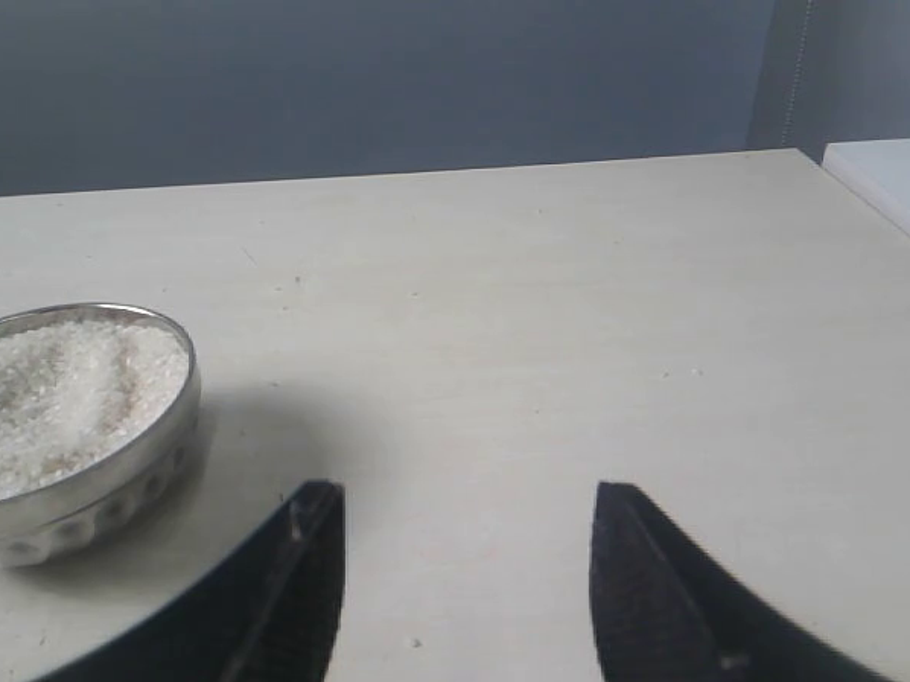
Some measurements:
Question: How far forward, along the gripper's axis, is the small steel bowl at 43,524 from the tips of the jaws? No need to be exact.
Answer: 5 in

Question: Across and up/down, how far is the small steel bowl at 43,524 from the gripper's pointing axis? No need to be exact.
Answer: 6 in to the left; 4 in down

